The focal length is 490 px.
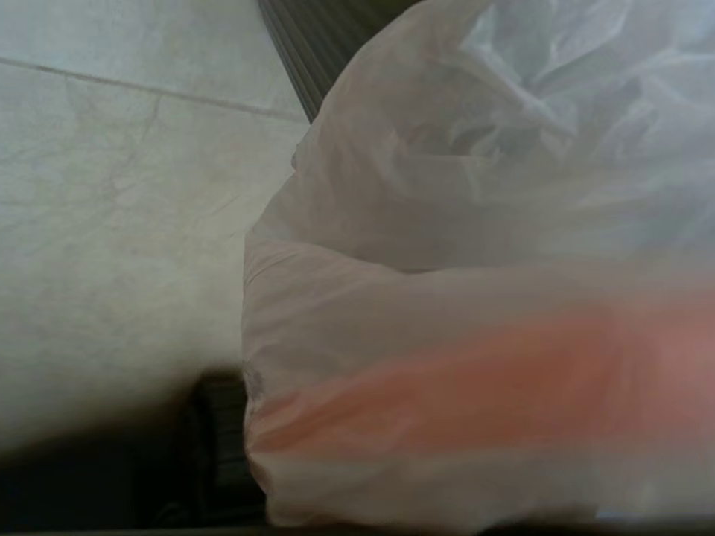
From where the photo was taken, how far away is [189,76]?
0.307 meters

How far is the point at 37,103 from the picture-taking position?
0.292 meters

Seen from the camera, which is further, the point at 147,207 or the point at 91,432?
the point at 91,432

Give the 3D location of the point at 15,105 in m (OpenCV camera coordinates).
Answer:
(-0.203, -0.096, 0.289)

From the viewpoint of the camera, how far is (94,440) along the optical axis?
50.8cm

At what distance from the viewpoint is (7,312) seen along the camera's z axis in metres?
0.378

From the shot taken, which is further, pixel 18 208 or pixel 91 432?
pixel 91 432

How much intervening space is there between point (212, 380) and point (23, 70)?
32.4 cm

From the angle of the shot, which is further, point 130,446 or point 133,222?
point 130,446

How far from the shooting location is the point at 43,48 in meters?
0.275

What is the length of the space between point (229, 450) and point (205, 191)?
0.228 meters

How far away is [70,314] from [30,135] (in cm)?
15.8

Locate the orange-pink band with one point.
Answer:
(518, 373)

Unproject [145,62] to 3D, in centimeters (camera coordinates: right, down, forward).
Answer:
(-12.8, -12.4, 29.4)

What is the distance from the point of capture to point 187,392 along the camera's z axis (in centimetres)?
50.8

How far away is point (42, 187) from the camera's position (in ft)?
1.066

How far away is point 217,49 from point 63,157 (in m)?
0.123

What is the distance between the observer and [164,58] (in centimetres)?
29.6
